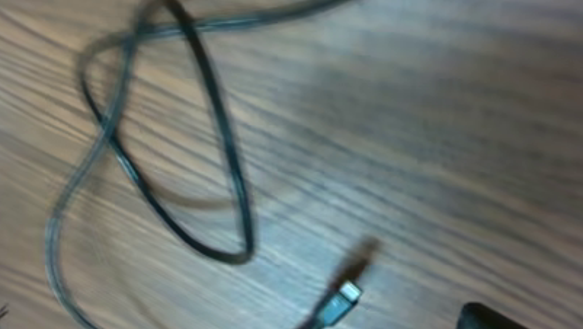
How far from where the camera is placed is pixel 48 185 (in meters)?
0.261

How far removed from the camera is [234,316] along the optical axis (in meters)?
0.250

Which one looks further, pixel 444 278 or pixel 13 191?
pixel 13 191

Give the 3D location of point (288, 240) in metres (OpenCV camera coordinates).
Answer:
(-0.002, 0.035, 0.221)

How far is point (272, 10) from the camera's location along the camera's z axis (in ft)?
0.605

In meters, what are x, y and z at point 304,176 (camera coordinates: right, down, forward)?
(0.005, 0.005, 0.207)

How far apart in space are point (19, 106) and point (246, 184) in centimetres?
14.1

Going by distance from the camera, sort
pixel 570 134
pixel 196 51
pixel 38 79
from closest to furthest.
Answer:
pixel 570 134 → pixel 196 51 → pixel 38 79

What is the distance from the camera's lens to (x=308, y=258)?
22.1cm

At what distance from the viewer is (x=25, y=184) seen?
0.267m

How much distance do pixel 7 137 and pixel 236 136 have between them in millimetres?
150

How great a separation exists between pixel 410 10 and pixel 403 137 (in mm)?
47

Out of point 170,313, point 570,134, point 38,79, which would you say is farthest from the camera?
point 170,313

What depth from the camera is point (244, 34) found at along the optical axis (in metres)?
0.191

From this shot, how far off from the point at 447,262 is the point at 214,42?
0.131 m

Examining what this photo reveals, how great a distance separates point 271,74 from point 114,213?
12.4 cm

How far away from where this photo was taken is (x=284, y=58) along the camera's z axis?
19.0 cm

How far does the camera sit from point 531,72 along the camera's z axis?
0.166 m

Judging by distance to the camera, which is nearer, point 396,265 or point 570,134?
point 570,134

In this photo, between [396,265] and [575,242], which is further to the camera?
[396,265]

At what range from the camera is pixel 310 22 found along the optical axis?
18.2cm

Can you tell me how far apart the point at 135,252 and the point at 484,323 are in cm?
20.7

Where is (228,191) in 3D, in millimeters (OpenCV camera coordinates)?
(-30, 13, 222)
